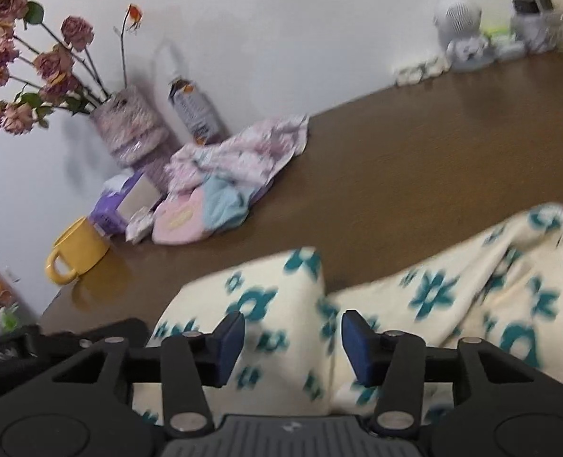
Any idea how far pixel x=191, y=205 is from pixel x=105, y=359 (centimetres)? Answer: 39.3 cm
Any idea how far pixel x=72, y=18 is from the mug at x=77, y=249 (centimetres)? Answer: 43.7 cm
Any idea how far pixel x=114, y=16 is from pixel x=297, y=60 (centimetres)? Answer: 43.0 cm
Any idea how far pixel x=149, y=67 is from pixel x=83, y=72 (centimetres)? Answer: 15.2 cm
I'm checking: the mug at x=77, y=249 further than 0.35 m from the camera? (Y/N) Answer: Y
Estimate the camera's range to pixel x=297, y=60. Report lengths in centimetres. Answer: 63.1 cm
